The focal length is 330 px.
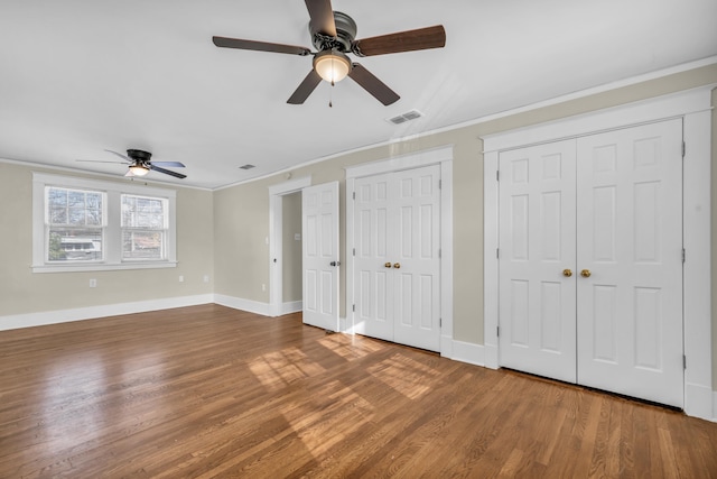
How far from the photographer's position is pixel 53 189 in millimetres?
5160

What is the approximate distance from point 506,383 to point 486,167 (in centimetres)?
200

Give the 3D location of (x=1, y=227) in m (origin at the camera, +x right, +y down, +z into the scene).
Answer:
(-5.15, -0.18, 4.71)

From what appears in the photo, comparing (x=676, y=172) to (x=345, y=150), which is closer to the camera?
(x=676, y=172)

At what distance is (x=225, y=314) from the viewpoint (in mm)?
5762

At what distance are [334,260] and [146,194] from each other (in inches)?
161

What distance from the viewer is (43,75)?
242 cm

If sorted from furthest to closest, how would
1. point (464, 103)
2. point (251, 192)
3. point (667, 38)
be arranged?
1. point (251, 192)
2. point (464, 103)
3. point (667, 38)

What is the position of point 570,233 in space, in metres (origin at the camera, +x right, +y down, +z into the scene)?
(1.82, -0.05, 2.79)

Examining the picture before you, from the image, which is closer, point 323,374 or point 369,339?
point 323,374

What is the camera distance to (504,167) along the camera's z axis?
3.12 meters

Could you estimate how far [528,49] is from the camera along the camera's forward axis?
217 cm

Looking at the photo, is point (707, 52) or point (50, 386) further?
point (50, 386)

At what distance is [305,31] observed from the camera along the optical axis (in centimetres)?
196

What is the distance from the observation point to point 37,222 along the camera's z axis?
195 inches

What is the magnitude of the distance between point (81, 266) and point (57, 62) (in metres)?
4.29

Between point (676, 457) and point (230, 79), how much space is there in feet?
12.5

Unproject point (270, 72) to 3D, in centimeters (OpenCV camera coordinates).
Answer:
(-65, -123, 241)

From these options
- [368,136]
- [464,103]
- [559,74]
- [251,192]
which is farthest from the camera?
[251,192]

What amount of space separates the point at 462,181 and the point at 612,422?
7.50 feet

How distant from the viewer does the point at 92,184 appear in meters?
5.46

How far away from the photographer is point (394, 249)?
13.0ft

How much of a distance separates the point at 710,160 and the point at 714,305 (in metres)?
0.99
